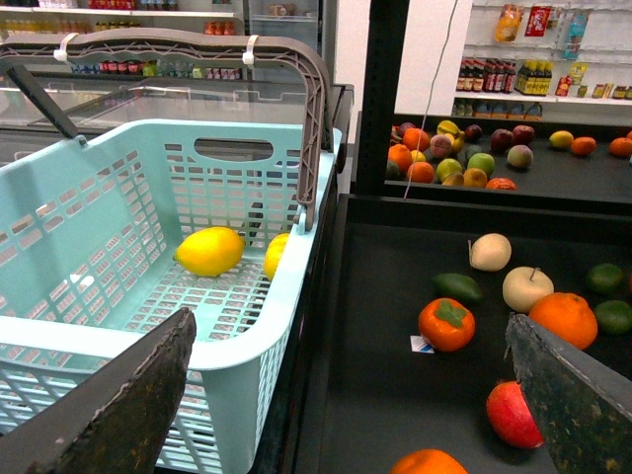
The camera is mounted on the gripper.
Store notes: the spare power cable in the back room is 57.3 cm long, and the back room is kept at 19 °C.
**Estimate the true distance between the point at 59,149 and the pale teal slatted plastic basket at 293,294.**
12.7 inches

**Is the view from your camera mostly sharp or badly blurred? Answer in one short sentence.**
The view is mostly sharp.

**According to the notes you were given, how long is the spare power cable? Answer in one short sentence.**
The spare power cable is 57.3 cm long.

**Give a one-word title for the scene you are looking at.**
Groceries

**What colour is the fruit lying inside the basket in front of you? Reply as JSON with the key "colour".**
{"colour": "yellow"}

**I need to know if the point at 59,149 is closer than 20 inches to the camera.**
yes

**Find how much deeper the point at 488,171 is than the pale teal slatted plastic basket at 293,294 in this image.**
40.4 inches

